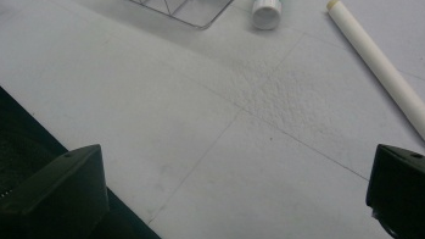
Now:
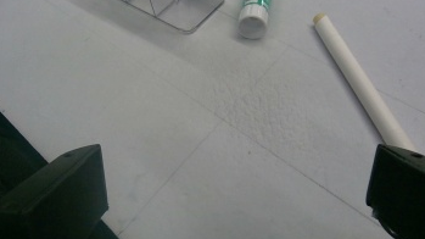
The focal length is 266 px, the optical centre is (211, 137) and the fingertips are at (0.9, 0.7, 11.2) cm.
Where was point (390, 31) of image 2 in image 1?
[407, 10]
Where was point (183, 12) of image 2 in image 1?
[197, 9]
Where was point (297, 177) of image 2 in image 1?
[321, 160]
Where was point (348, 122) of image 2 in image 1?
[370, 104]
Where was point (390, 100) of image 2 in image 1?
[412, 79]
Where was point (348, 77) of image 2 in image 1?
[367, 59]
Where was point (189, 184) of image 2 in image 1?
[213, 172]
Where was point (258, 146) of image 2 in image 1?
[279, 132]
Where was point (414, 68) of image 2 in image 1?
out of view
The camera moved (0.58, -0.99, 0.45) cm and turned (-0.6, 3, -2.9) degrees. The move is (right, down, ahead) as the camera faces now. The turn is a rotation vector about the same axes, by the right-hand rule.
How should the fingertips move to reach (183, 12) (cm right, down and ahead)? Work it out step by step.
Same point in image 1: (197, 9)
Lens distortion: small
Without the rotation = (197, 9) rotated by (0.6, -3, 2.9) degrees = (190, 4)
Parallax in y = 4 - 12 = -8 px, too small to triangulate
Depth ~ 25.8 cm
Right of the camera = (x - centre x) * depth / focal length = (183 - 211) * 25.8 / 266 = -2.7 cm
Down from the camera = (y - centre y) * depth / focal length = (12 - 137) * 25.8 / 266 = -12.1 cm
From the fingertips = (right, down, depth) - fingertips = (-2.7, -12.1, 25.8) - (0.9, 0.7, 11.2) = (-3.6, -12.8, 14.6) cm
Would closing now pinch that exact spot? no
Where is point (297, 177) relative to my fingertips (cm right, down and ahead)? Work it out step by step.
Same point in image 1: (321, 160)
Lens distortion: small
Without the rotation = (321, 160) rotated by (0.6, -3, 2.9) degrees = (304, 162)
Parallax in y = 162 - 177 = -15 px
Pixels from centre = 162 - 137 = 25 px
Depth = (focal length * move down - pixels from centre * move ahead) / parallax = (266 * (-0.99) - 25 * 0.45) / (-15) = (-263.34 - 11.25) / (-15) = -274.59 / (-15) = 18.3 cm
Right of the camera = (x - centre x) * depth / focal length = (297 - 211) * 18.3 / 266 = 5.9 cm
Down from the camera = (y - centre y) * depth / focal length = (177 - 137) * 18.3 / 266 = 2.8 cm
From the fingertips = (right, down, depth) - fingertips = (5.9, 2.8, 18.3) - (0.9, 0.7, 11.2) = (5.0, 2.1, 7.1) cm
Would closing now pinch that exact spot? no
